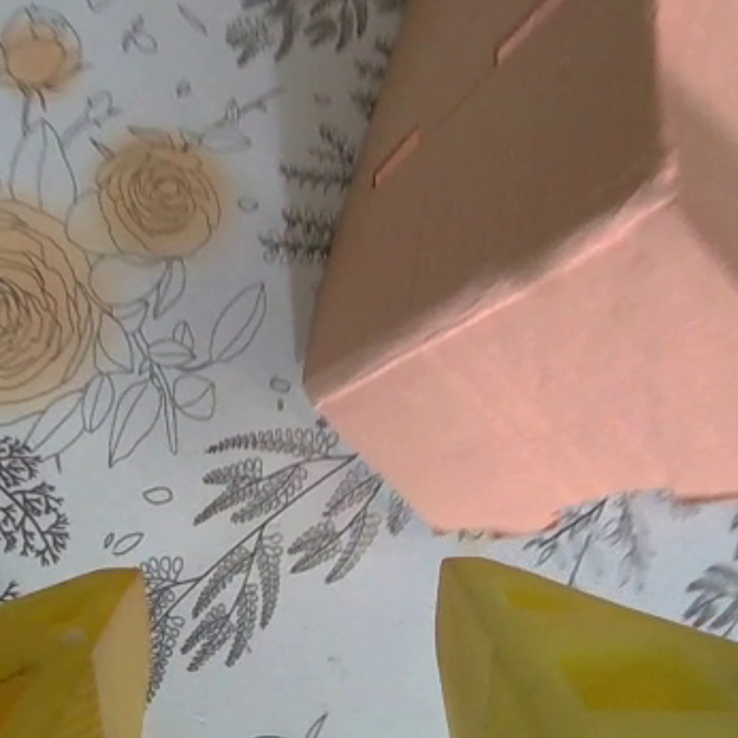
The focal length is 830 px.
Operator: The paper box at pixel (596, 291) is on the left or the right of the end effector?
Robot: Right
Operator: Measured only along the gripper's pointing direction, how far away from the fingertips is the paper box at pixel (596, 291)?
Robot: 2.1 cm
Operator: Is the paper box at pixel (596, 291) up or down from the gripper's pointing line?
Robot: Up
